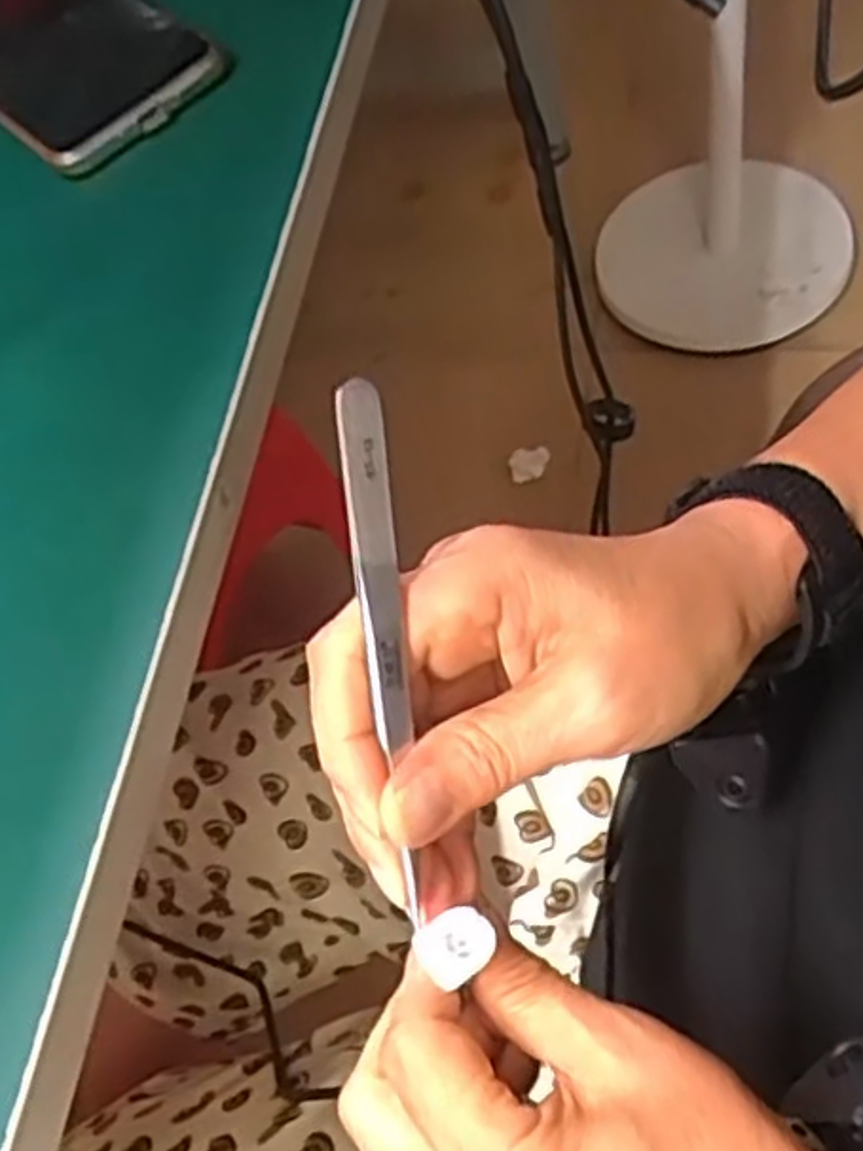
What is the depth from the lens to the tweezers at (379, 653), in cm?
25.4
